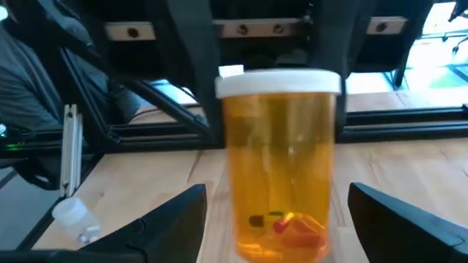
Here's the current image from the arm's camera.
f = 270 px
Q: Seen from the camera, does reaching the bottle at pixel (76, 218) from its left put the hand between the white cap at pixel (277, 80) and the bottle at pixel (76, 218)?
A: No
Q: If someone pokes the right side of the white cap at pixel (277, 80) from the camera's perspective, does it slide closer or farther with respect to the bottle at pixel (76, 218)?
A: Closer
Q: Which of the white cap at pixel (277, 80) or the bottle at pixel (76, 218) could a straight wire from the camera reach only using the longer length?
A: The bottle
Q: In a top-to-bottom list of what's in the photo, would the white cap at pixel (277, 80) be placed after the bottle at pixel (76, 218)?
A: No
